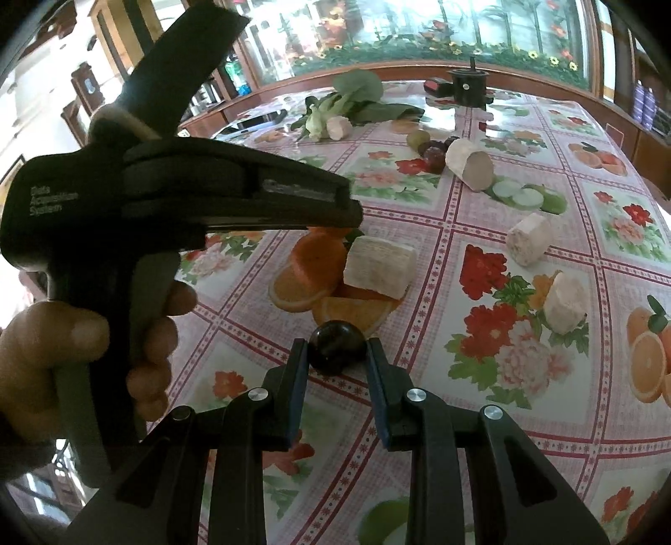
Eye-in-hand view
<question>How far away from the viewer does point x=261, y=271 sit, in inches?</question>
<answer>It's 7.3 in away.</answer>
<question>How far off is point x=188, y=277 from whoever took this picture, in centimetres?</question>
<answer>20.5 cm.</answer>
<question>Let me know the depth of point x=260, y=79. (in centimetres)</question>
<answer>That's 113.5 cm.</answer>
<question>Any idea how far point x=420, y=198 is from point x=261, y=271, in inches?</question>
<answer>About 5.3 in.</answer>
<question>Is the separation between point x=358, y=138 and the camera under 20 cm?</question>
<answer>no</answer>
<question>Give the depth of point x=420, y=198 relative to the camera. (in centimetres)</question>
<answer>18.8 cm, roughly.</answer>
